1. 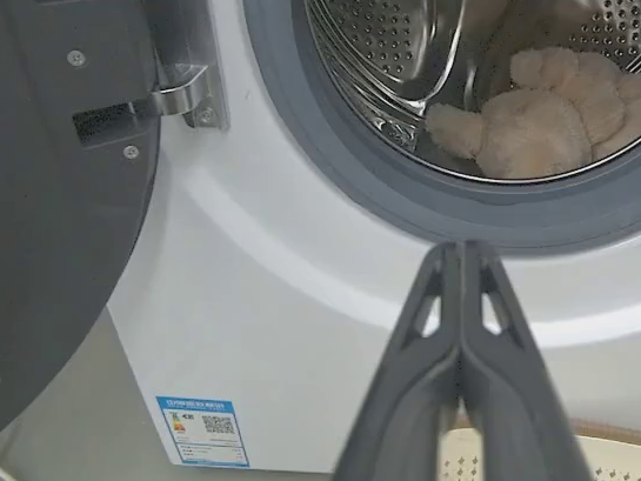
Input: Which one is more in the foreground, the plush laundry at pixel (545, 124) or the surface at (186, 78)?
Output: The surface at (186, 78)
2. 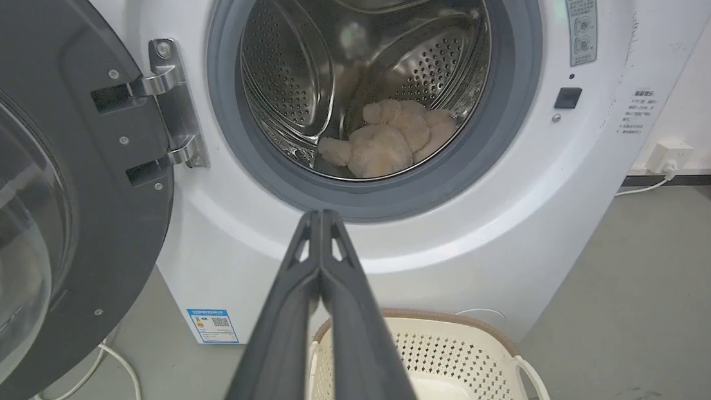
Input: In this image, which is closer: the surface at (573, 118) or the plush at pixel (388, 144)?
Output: The surface at (573, 118)
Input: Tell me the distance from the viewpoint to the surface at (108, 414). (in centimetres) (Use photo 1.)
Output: 73.7 cm
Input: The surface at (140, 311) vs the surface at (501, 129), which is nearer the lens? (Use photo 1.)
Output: The surface at (140, 311)
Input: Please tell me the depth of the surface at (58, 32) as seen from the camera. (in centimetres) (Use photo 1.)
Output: 30.6 cm
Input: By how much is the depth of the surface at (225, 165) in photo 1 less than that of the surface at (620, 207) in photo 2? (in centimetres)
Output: 55.7 cm
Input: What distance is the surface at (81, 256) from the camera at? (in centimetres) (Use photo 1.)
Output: 37.0 cm
